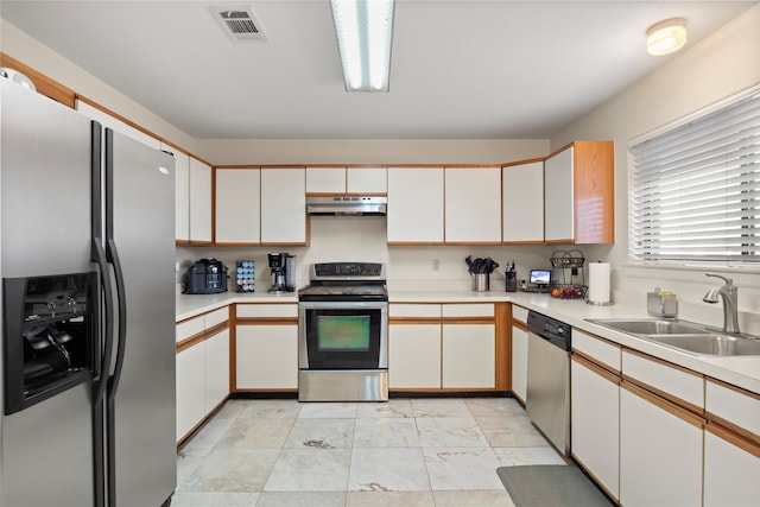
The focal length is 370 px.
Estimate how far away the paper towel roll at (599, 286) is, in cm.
264.6
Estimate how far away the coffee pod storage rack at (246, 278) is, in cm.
365.4
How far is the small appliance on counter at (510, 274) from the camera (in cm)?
360.9
